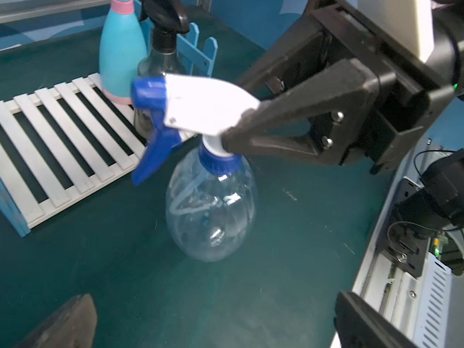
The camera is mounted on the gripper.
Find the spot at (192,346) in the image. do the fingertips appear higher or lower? Higher
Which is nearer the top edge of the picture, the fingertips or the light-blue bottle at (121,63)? The light-blue bottle at (121,63)
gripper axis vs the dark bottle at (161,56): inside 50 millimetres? No
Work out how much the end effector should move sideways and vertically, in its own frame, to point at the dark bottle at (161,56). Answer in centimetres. 6.8 centimetres left; 4.7 centimetres up
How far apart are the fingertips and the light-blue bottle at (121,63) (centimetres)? Approximately 37.0 centimetres
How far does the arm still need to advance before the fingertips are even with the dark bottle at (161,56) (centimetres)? Approximately 27.7 centimetres
